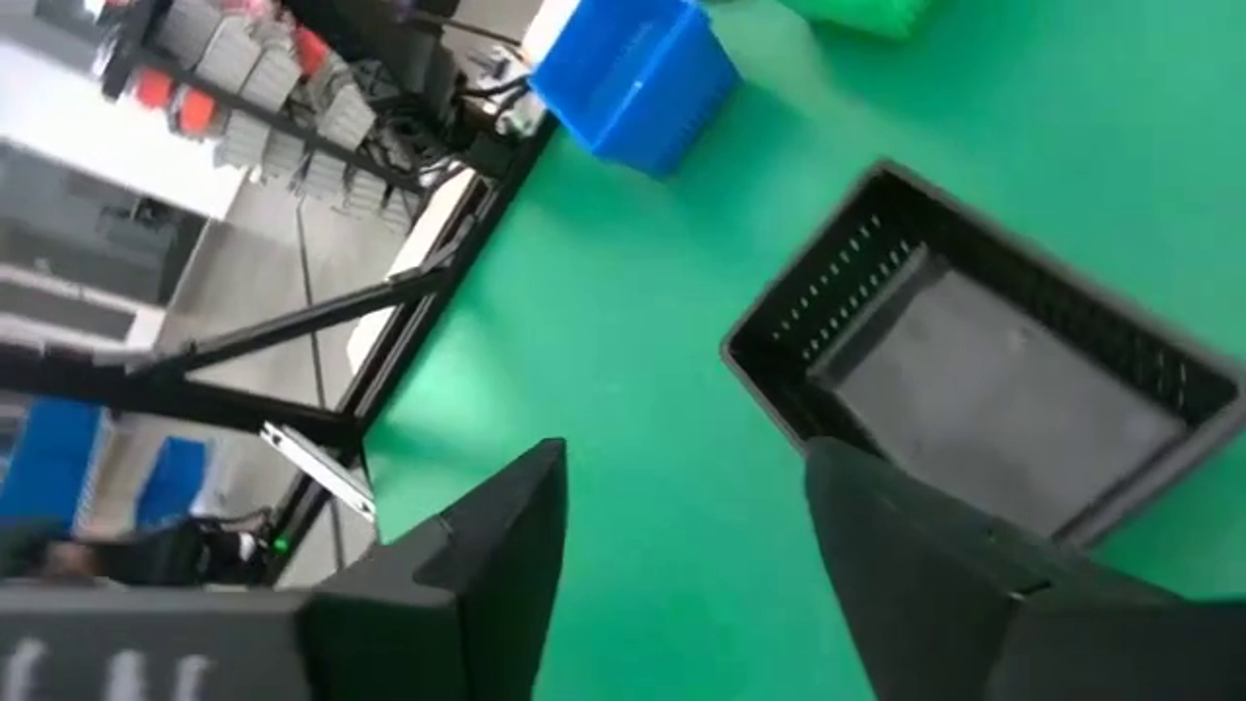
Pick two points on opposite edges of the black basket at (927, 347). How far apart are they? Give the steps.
Physical size ≈ 15.5 cm
Edge pixels: (786, 268), (1160, 489)
Apparent size = sqrt((1160 - 786)^2 + (489 - 268)^2) = 434 px
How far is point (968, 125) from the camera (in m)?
0.312
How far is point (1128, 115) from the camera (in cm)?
26.2
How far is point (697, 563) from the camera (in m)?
0.351
